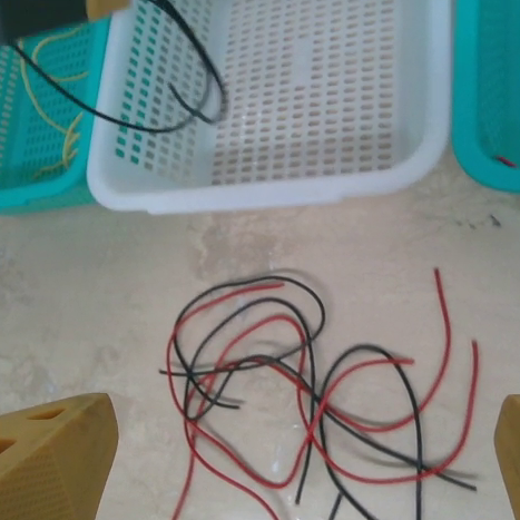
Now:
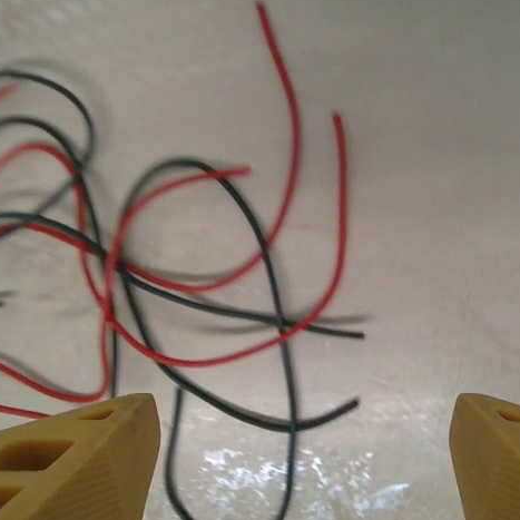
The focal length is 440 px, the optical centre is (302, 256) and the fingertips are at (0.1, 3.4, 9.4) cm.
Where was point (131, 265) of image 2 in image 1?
[326, 404]
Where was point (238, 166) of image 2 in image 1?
[407, 358]
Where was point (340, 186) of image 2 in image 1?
[471, 384]
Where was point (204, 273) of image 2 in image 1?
[372, 420]
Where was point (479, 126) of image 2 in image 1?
out of view
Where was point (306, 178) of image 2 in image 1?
[449, 376]
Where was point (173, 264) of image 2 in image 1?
[352, 409]
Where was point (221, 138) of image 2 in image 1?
[399, 339]
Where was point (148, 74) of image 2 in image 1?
[362, 293]
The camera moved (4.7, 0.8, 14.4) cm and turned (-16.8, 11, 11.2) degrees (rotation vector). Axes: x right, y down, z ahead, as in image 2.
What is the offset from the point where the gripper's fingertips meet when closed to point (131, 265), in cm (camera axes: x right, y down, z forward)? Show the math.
In image 1: (326, 404)
Lens distortion: small
Corrected for the turn = (326, 404) rotated by (16.8, -11, -11.2) degrees = (257, 271)
Shift in x = 257 - 131 = 126 px
Pixels from centre = 257 - 302 = -45 px
Depth = (focal length * move right - pixels from centre * move ahead) / shift = (440 * 4.7 - (-45) * 14.4) / 126 = (2068 - (-648)) / 126 = 2716 / 126 = 21.6 cm
Right of the camera = (x - centre x) * depth / focal length = (131 - 302) * 21.6 / 440 = -8.4 cm
Down from the camera = (y - centre y) * depth / focal length = (265 - 256) * 21.6 / 440 = 0.4 cm
Offset = (right, down, depth) - fingertips = (-8.4, 0.4, 21.6) - (0.1, 3.4, 9.4) = (-8.5, -3.0, 12.2) cm
If I closed now, would that point be between the fingertips? no
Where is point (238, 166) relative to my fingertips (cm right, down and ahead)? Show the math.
In image 1: (407, 358)
Lens distortion: small
Corrected for the turn = (407, 358) rotated by (16.8, -11, -11.2) degrees = (324, 213)
Shift in x = 324 - 238 = 86 px
Pixels from centre = 324 - 302 = 22 px
Depth = (focal length * move right - pixels from centre * move ahead) / shift = (440 * 4.7 - 22 * 14.4) / 86 = (2068 - 316.8) / 86 = 1751.2 / 86 = 20.4 cm
Right of the camera = (x - centre x) * depth / focal length = (238 - 302) * 20.4 / 440 = -3.0 cm
Down from the camera = (y - centre y) * depth / focal length = (166 - 256) * 20.4 / 440 = -4.2 cm
Offset = (right, down, depth) - fingertips = (-3.0, -4.2, 20.4) - (0.1, 3.4, 9.4) = (-3.1, -7.6, 11.0) cm
If I closed now, would that point be between the fingertips? no
